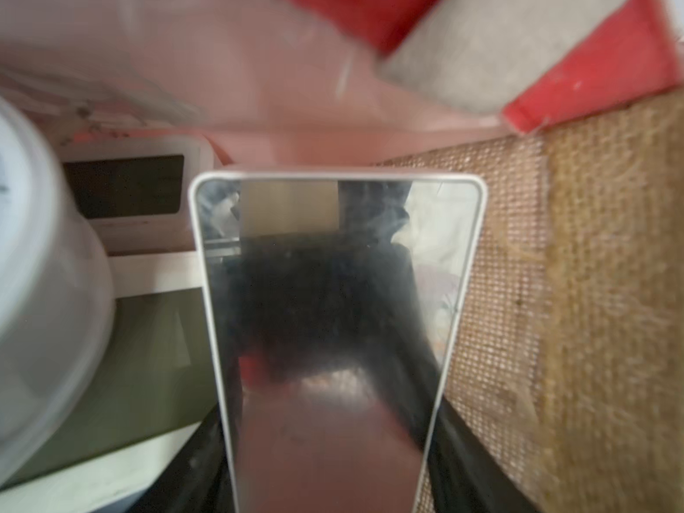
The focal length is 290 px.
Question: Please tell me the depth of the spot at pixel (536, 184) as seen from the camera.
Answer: 7.9 cm

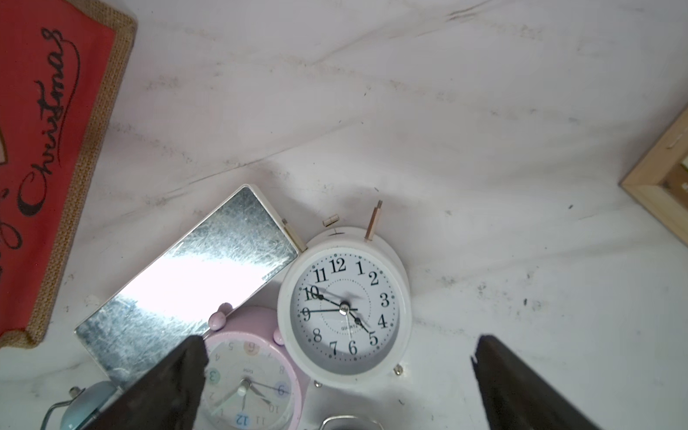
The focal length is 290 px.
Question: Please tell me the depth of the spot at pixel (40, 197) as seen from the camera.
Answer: 19.7 cm

